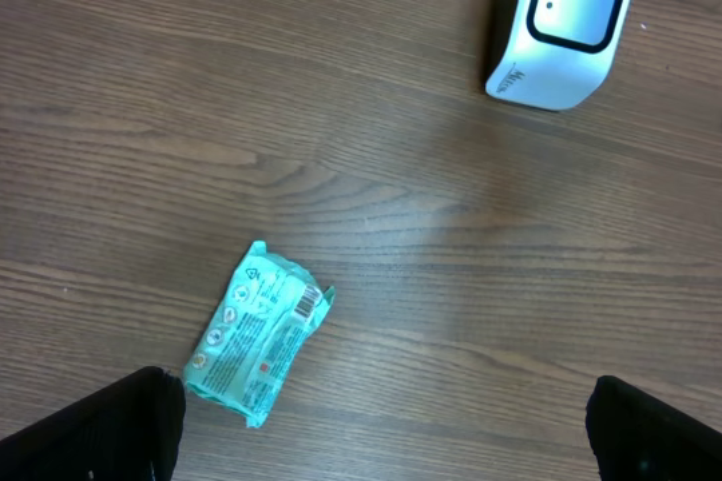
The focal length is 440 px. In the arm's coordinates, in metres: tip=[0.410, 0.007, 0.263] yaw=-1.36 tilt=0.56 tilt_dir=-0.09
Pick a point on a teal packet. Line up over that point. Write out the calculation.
Teal packet: pixel (274, 306)
Spot straight below the gripper: (321, 307)
Gap right in the image ≈ -0.036 m
Gap up in the image ≈ 0.000 m
Image right, in the arm's axes = (cos(yaw), sin(yaw)) = (cos(-1.36), sin(-1.36)) = (0.209, -0.978)
Image up, in the arm's axes = (-sin(yaw), cos(yaw)) = (0.978, 0.209)
Move = gap right × image right + gap up × image up = -0.036 × (0.209, -0.978) + 0.000 × (0.978, 0.209) = (-0.008, 0.035) m
New position = tip + move = (0.410, 0.007) + (-0.008, 0.035) = (0.402, 0.042) m
Length of the move = √((-0.008)² + 0.035²) = 0.036 m
Lined up before moving (within 0.02 m)? 0.036 ≥ 0.02, so no
